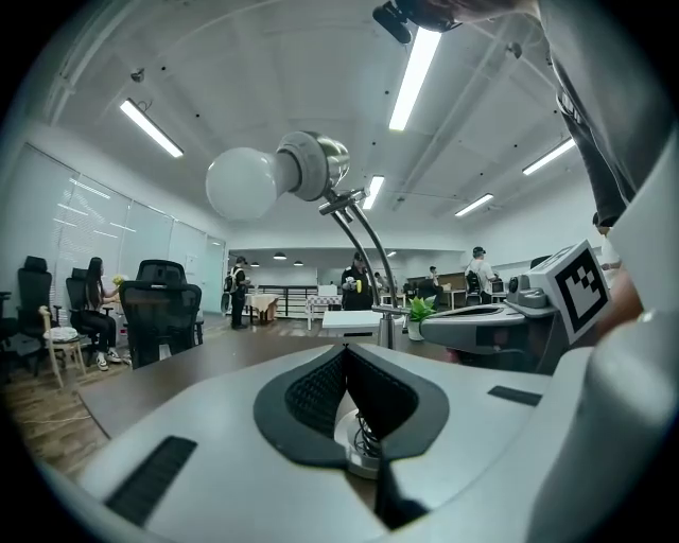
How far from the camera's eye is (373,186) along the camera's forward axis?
102.39 inches

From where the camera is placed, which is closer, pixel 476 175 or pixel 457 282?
pixel 476 175

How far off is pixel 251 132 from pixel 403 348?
11.741 ft

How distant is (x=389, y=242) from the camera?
4705 millimetres

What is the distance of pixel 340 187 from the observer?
151.99 inches

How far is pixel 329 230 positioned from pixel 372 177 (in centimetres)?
241.9

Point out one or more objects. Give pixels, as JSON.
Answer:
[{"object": "bulb", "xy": [242, 184]}]

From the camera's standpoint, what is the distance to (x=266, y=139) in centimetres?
228.2

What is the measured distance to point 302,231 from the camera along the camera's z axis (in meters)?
4.566

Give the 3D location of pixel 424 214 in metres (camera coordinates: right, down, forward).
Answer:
(2.743, -1.767, 4.714)

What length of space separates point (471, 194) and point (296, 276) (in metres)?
5.841

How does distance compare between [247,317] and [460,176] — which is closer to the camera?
[460,176]

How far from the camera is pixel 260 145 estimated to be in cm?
240.7

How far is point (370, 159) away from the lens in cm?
286.5

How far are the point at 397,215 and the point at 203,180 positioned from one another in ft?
17.645

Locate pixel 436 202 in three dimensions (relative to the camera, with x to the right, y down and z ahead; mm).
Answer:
(2717, -1898, 3944)

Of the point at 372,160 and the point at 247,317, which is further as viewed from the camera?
the point at 247,317

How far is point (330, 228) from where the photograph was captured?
4.608m
